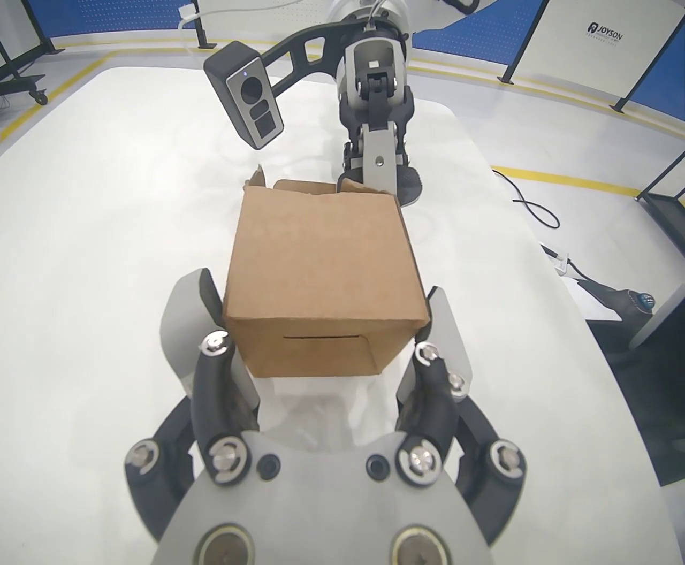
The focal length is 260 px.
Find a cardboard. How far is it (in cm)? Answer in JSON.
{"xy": [324, 291], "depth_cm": 9.9}
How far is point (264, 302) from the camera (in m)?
0.095
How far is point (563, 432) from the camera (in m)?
0.160
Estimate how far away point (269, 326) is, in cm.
9.6
